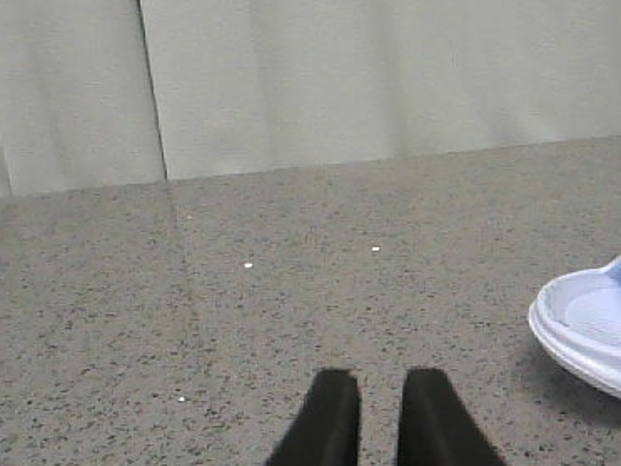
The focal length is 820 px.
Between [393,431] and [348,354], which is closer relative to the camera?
[393,431]

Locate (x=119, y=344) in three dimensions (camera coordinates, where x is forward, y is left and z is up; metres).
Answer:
(0.399, 0.089, -0.052)

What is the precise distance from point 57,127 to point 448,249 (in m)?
0.343

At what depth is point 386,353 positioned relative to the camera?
35.4 centimetres

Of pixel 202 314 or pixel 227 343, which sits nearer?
pixel 227 343

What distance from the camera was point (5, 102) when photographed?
63.8 centimetres

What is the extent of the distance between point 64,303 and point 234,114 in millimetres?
229

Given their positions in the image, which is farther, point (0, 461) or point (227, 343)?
point (227, 343)

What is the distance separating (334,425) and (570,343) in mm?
209

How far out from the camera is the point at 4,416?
35.3cm

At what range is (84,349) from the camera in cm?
39.8

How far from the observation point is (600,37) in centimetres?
60.3

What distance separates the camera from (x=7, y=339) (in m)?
0.422

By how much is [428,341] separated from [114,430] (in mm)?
132

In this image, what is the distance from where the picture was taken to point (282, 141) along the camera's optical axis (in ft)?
2.101

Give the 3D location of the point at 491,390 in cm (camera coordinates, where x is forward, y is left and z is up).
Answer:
(31.8, -7.0, -6.1)

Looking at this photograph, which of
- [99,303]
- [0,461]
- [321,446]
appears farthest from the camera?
[99,303]

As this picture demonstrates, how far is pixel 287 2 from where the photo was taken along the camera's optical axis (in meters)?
0.598

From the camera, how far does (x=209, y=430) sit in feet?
1.049

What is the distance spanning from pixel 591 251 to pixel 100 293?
0.867 feet

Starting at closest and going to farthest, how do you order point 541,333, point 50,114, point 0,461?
point 541,333, point 0,461, point 50,114

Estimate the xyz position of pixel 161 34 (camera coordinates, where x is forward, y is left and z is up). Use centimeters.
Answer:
(61.0, 10.9, 14.6)

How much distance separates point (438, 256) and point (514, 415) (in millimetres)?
154
